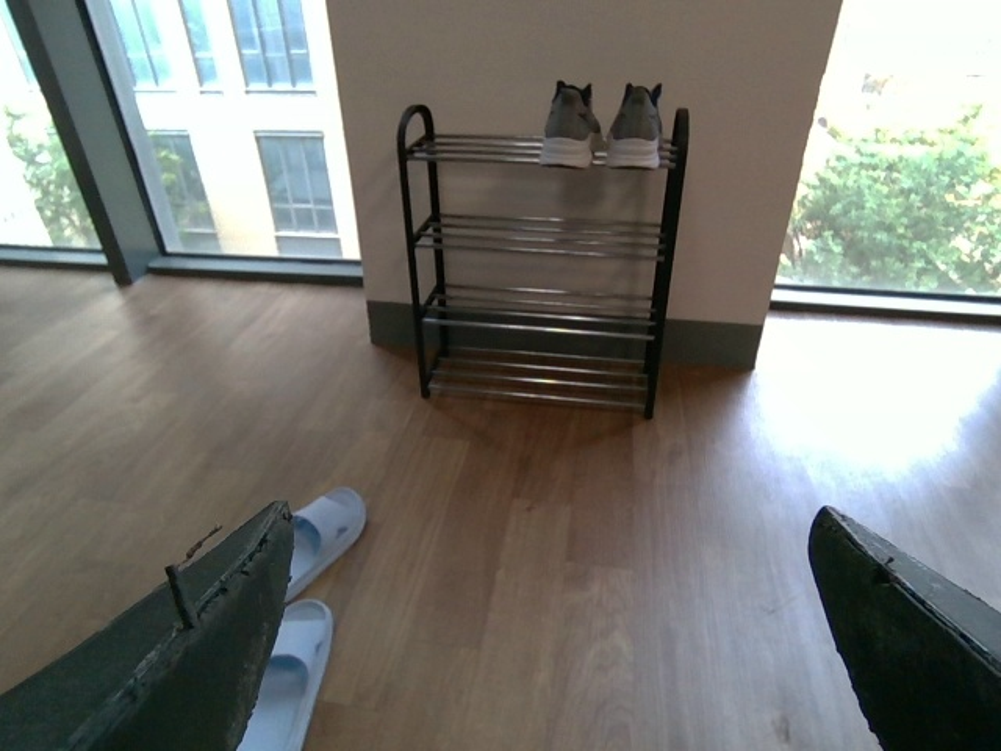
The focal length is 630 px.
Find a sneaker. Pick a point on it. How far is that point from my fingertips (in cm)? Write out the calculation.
Where the fingertips would meet: at (549, 522), depth ~ 10.0 cm
Sneaker: at (571, 140), depth ~ 98.4 cm
Ahead = object depth - fingertip depth = 98.4 - 10.0 = 88.4 cm
Right of the fingertips ~ 10.5 cm
Down from the fingertips ~ -40.6 cm
Straight-line distance = sqrt(ahead**2 + right**2 + down**2) = sqrt(88.4**2 + 10.5**2 + (-40.6)**2) = 97.8 cm
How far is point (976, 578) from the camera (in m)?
0.85
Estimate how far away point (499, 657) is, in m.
0.76
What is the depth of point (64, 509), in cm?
96.5
